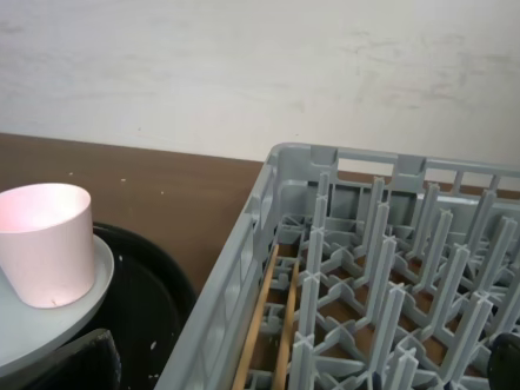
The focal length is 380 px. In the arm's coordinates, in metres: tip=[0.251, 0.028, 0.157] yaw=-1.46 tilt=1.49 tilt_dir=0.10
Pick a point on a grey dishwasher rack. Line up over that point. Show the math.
Grey dishwasher rack: pixel (455, 271)
Going straight down, the gripper lands: below the image
Gap right in the image ≈ 0.127 m
Gap up in the image ≈ 0.166 m
Image right, in the arm's axes = (cos(yaw), sin(yaw)) = (cos(-1.46), sin(-1.46)) = (0.111, -0.994)
Image up, in the arm's axes = (-sin(yaw), cos(yaw)) = (0.994, 0.111)
Move = gap right * image right + gap up * image up = 0.127 * (0.111, -0.994) + 0.166 * (0.994, 0.111) = (0.179, -0.108) m
New position = tip + move = (0.251, 0.028) + (0.179, -0.108) = (0.430, -0.080) m
Distance to move = sqrt(0.179^2 + (-0.108)^2) = 0.209 m
Lined up already (within 0.02 m)? 0.209 >= 0.02, so no
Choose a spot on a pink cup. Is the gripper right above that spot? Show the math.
Pink cup: pixel (37, 240)
Going straight down, the gripper lands: below the image
Gap right in the image ≈ -0.181 m
Gap up in the image ≈ 0.158 m
Image right, in the arm's axes = (cos(yaw), sin(yaw)) = (cos(-1.46), sin(-1.46)) = (0.111, -0.994)
Image up, in the arm's axes = (-sin(yaw), cos(yaw)) = (0.994, 0.111)
Move = gap right * image right + gap up * image up = -0.181 * (0.111, -0.994) + 0.158 * (0.994, 0.111) = (0.137, 0.197) m
New position = tip + move = (0.251, 0.028) + (0.137, 0.197) = (0.388, 0.225) m
Distance to move = sqrt(0.137^2 + 0.197^2) = 0.240 m
Lined up (within 0.02 m)? 0.240 >= 0.02, so no
